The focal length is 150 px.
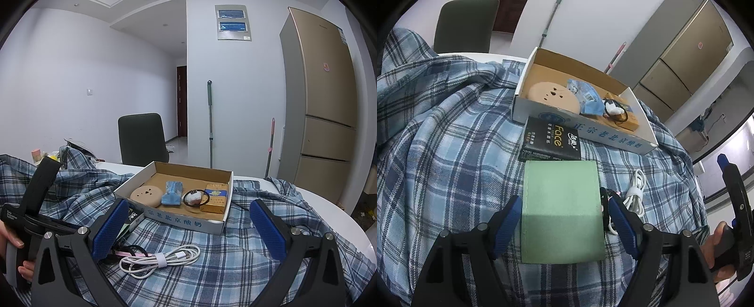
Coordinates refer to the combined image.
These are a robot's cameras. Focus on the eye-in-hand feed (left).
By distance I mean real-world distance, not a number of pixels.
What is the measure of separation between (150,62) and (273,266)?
343.9 cm

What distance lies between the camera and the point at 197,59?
1183 mm

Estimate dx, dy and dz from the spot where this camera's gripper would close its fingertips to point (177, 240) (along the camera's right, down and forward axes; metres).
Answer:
(-0.019, 0.108, 0.096)

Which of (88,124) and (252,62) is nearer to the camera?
(252,62)

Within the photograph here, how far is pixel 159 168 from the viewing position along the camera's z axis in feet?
1.471

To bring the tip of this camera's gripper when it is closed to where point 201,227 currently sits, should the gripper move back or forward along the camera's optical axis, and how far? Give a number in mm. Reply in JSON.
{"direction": "forward", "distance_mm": 104}

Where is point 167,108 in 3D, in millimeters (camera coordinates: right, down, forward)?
(-528, -1313, 3658)

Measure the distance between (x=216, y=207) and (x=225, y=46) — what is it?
1.422 meters

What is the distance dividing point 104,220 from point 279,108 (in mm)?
1431

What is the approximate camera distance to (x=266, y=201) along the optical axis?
0.269m

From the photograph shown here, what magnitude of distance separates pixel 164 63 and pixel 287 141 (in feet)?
11.164

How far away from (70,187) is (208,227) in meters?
0.375

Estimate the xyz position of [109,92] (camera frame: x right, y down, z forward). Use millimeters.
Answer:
(-1176, -984, 1799)

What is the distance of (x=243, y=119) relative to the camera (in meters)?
1.242

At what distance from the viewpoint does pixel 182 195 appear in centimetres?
33.9

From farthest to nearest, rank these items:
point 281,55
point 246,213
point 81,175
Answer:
point 281,55 → point 81,175 → point 246,213

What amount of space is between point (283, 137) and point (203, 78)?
0.949m

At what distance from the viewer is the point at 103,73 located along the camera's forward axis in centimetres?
157.0

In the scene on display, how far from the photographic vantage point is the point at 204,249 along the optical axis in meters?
0.205

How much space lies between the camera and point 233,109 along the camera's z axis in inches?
48.92

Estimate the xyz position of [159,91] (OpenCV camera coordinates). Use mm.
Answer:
(-666, -1575, 3157)

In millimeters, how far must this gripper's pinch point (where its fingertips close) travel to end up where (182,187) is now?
254

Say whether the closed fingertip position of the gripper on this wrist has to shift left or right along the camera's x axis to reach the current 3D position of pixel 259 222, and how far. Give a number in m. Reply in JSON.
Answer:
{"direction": "right", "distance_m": 0.051}

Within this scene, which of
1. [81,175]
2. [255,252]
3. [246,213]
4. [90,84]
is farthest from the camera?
[90,84]

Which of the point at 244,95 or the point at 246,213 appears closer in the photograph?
the point at 246,213

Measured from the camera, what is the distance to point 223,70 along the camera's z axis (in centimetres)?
115.0
